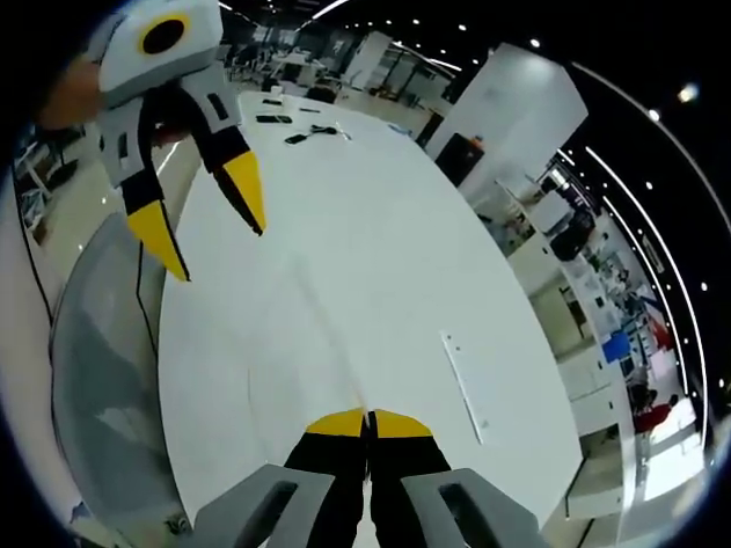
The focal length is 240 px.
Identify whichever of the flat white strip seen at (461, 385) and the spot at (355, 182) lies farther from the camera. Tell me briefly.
The spot at (355, 182) is the more distant one.
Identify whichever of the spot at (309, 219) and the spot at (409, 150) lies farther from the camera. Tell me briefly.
The spot at (409, 150) is the more distant one.
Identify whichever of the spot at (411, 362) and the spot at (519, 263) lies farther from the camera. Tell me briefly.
The spot at (519, 263) is the more distant one.
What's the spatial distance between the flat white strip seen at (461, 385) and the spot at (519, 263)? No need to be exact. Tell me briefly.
The distance is about 217 cm.
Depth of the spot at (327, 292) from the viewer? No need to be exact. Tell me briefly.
About 48 cm from the camera.
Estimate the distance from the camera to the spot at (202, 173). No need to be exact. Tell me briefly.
I'd say 53 cm.
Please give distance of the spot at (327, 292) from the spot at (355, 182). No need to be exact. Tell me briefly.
Estimated: 47 cm.
